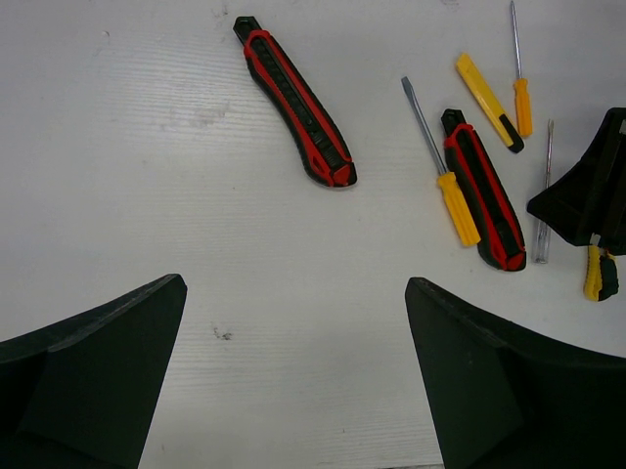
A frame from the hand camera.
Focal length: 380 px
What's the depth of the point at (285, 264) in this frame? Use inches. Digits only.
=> 13.2
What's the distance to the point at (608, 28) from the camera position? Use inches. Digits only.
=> 13.7
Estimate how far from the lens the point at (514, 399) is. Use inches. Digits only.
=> 2.8
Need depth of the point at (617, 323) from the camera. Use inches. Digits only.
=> 14.9
